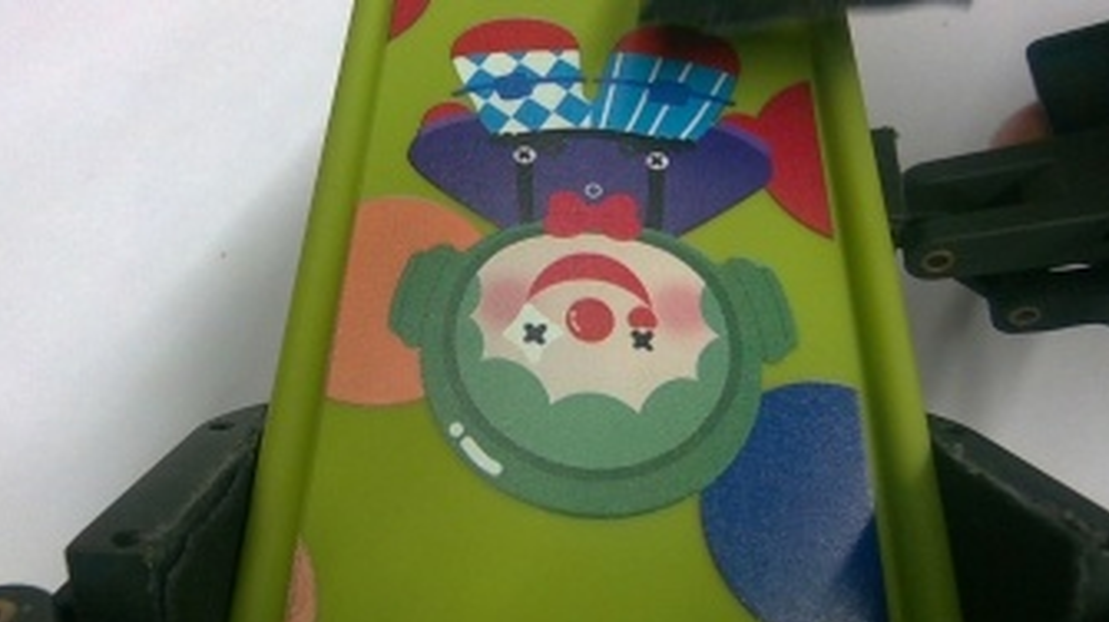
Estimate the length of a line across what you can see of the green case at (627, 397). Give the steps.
Real span ≈ 6.8 cm
Edge pixels: (276, 397), (918, 397)
Span in the image = 918 − 276 = 642 px
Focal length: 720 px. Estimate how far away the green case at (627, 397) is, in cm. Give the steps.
Depth = focal length × real span ÷ span in the image = 720 × 6.8 ÷ 642 = 7.6 cm
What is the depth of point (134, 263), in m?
0.175
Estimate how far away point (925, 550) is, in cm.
6.9
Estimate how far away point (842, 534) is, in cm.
7.1
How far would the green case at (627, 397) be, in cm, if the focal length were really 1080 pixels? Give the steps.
Depth = focal length × real span ÷ span in the image = 1080 × 6.8 ÷ 642 = 11.4 cm
